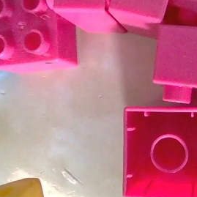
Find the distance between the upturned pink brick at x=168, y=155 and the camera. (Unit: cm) 9.8
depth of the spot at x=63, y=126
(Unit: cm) 13.5
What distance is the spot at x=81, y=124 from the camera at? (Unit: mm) 132
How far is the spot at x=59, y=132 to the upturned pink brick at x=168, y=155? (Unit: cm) 5.6
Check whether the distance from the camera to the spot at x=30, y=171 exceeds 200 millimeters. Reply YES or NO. NO
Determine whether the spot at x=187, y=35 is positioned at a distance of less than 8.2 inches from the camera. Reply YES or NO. YES
